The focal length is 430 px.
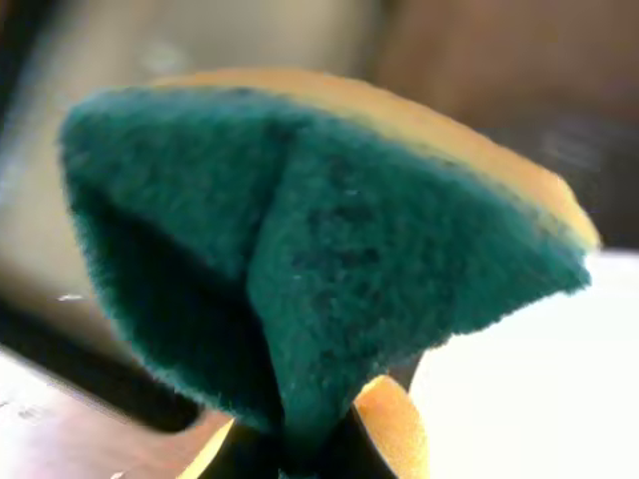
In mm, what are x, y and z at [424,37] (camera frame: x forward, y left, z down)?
(232, -56, -108)

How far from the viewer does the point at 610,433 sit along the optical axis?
0.233 m

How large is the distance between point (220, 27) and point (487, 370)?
0.785 ft

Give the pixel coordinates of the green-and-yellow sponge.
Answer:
(316,253)

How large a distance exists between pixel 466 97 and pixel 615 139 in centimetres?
7.7

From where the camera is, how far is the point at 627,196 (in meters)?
0.227

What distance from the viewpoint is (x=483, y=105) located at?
231mm

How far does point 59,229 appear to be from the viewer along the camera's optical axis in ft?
0.826

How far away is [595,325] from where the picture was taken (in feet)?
0.755

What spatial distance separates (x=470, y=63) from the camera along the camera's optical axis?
0.757 ft

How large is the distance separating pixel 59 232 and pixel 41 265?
0.023 m

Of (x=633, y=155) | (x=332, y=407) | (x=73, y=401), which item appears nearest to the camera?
(x=332, y=407)

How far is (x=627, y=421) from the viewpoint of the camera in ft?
0.759

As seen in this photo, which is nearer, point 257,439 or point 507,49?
point 257,439

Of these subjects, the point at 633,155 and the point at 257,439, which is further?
the point at 633,155

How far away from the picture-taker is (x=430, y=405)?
24.0 centimetres

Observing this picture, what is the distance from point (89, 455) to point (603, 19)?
382mm

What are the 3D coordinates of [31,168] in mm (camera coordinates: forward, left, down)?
(251, 173, -43)
